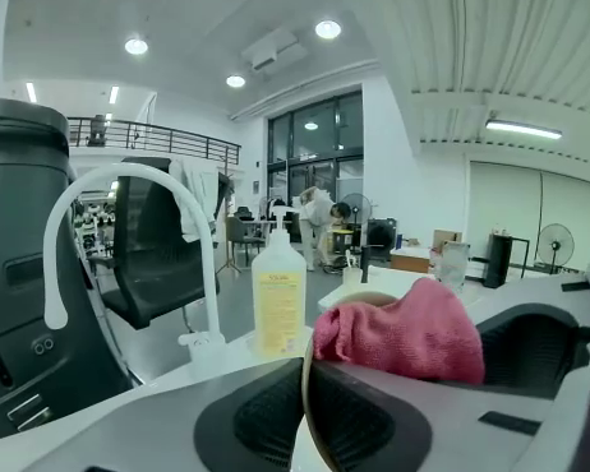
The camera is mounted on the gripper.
**Question:** I'd like the distance from the camera to the point at (250, 120). A rough figure will do.
**Answer:** The depth of the point at (250, 120) is 6.6 meters.

**Question:** Pick the farther one: the point at (393, 128) or the point at (291, 174).
**Answer:** Of the point at (393, 128) and the point at (291, 174), the one with the larger depth is the point at (291, 174).

**Question:** Judge whether the point at (204, 359) lies more than 0.4 meters away from the camera.
**Answer:** No.

**Question:** Using depth, how far is the point at (388, 158) from the point at (204, 359)? A rough figure will do.
**Answer:** Going straight from the point at (388, 158) to the point at (204, 359) covers 5.2 meters.

**Question:** Judging from the image, how far is the point at (266, 214) from the point at (291, 174)? A rough figure will do.
**Answer:** The actual distance between the point at (266, 214) and the point at (291, 174) is close to 1.6 meters.

